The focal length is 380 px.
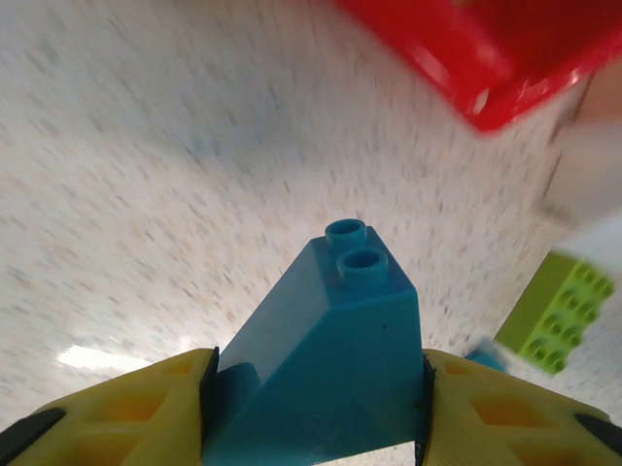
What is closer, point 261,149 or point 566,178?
point 261,149

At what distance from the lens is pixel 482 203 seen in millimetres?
201

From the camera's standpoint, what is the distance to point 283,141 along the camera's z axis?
17.1 centimetres

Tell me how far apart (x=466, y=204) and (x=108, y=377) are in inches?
7.64

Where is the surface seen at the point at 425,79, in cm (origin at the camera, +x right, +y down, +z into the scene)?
(4.7, -6.3, 15.4)

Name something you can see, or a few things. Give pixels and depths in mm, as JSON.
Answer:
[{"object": "blue sloped brick", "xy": [331, 330], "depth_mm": 70}]

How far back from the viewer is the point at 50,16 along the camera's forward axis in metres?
0.143

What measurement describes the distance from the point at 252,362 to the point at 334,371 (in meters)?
0.019

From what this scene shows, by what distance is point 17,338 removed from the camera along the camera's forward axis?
159 mm

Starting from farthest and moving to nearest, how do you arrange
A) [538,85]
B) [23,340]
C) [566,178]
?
[566,178], [23,340], [538,85]

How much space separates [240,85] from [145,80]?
39mm

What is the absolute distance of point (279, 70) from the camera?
0.165m

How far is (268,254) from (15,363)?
0.118 meters

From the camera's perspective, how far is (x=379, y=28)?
0.143 metres

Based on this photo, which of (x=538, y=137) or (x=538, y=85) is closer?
(x=538, y=85)

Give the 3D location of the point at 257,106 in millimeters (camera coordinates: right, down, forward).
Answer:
(-24, -55, 166)

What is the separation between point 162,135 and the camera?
15.9 centimetres

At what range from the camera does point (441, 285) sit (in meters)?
0.204
